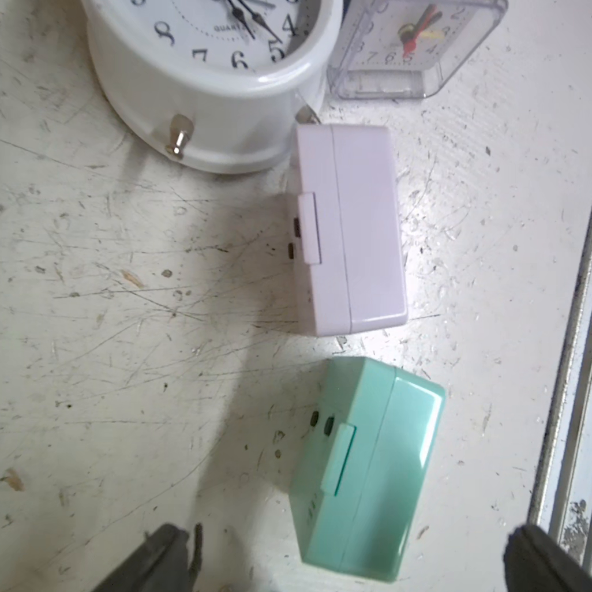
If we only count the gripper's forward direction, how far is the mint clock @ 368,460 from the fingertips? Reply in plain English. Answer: The axial distance from the jaws to the mint clock @ 368,460 is 0.025 meters.
